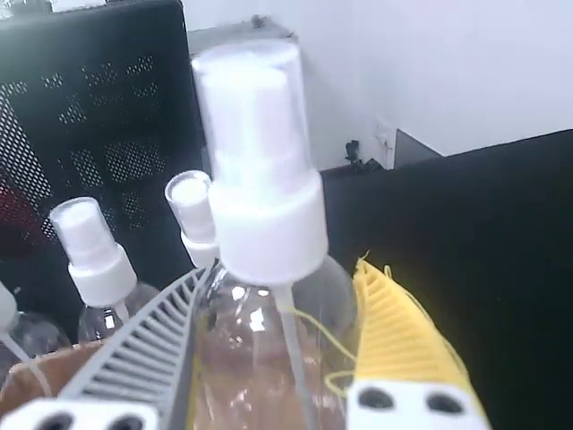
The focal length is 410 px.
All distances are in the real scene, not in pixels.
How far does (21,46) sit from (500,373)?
0.337 metres

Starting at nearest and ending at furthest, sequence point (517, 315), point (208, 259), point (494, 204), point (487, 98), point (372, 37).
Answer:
point (208, 259)
point (517, 315)
point (494, 204)
point (487, 98)
point (372, 37)

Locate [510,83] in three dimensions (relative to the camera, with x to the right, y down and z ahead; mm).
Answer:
(513, -277, 894)

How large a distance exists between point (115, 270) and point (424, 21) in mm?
1272

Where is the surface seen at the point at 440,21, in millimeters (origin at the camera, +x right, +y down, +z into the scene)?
(446, -513, 1113)

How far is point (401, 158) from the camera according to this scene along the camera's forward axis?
1545 millimetres

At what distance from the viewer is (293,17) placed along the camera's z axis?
1444 millimetres

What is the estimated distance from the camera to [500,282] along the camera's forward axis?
305mm

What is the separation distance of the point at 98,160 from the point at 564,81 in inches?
32.28

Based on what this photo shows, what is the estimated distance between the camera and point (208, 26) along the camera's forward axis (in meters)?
1.426

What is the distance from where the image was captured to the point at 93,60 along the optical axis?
0.834 feet

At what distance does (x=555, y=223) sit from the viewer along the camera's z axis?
0.351m

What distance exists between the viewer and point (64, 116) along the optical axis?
0.914 ft

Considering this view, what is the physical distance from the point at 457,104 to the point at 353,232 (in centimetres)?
91.5

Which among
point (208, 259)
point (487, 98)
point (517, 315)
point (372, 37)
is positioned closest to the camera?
point (208, 259)

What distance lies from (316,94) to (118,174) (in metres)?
1.332

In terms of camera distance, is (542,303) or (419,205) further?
(419,205)

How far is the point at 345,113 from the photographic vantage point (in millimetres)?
1622

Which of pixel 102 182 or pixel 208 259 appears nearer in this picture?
pixel 208 259

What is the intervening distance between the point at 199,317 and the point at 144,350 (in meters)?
0.016

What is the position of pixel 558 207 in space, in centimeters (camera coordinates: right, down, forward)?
(25.4, -0.3, 36.7)

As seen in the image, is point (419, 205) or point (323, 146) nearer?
point (419, 205)

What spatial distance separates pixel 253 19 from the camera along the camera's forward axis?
145.2 centimetres
